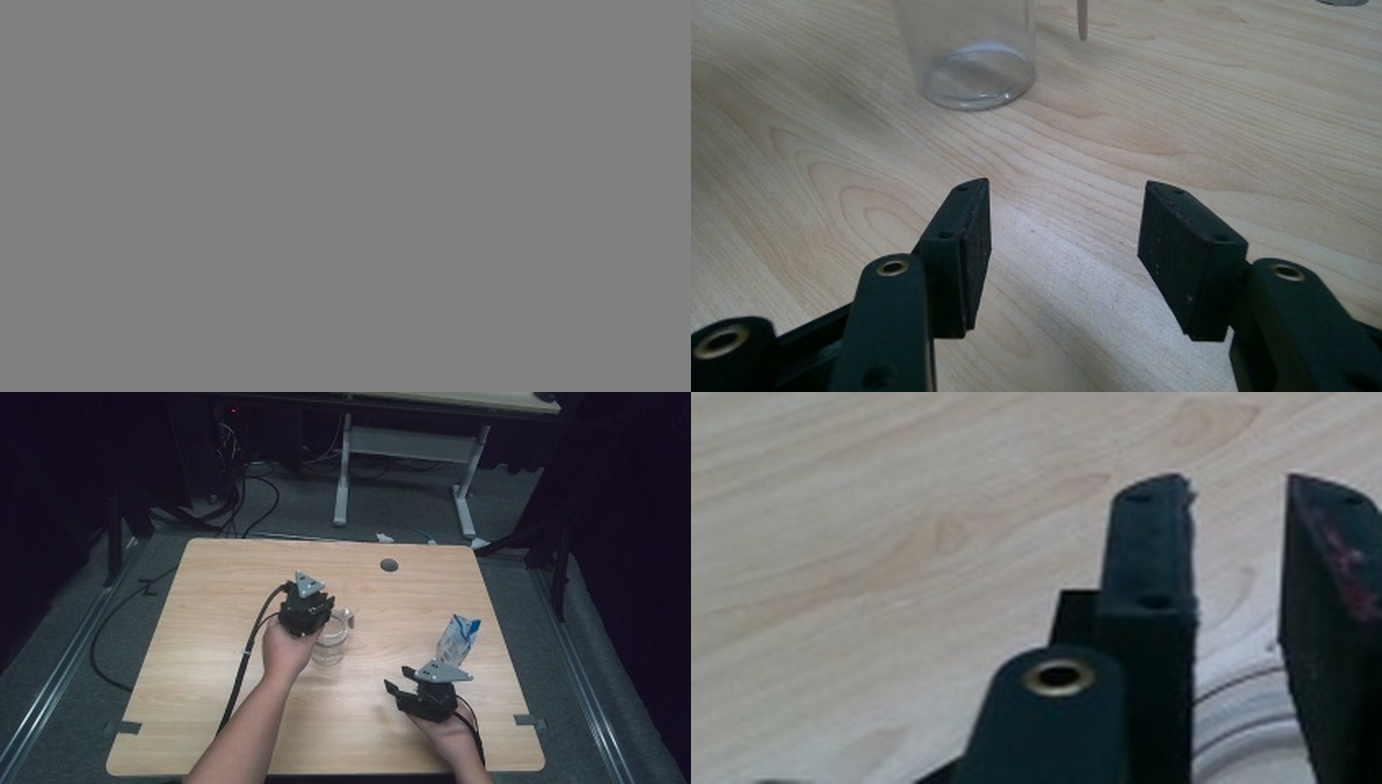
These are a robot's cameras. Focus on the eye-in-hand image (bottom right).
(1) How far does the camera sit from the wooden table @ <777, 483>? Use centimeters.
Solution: ~29.9 cm
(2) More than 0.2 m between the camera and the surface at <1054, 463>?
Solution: yep
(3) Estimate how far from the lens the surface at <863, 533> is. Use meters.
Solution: ~0.284 m
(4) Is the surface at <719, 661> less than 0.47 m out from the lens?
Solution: yep
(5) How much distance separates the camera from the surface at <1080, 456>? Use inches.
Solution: ~11.8 in
